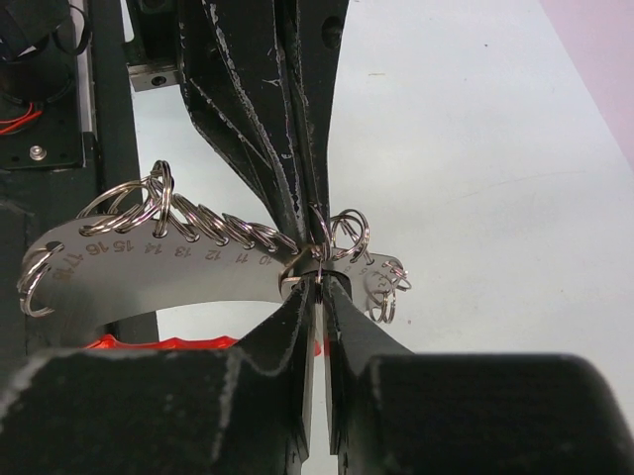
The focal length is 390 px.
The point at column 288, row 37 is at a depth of 126mm.
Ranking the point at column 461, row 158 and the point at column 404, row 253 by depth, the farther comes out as the point at column 461, row 158.
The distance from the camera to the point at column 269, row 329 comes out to 93mm.
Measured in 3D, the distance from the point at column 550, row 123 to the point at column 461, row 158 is 194mm.
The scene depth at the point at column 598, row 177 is 572mm.
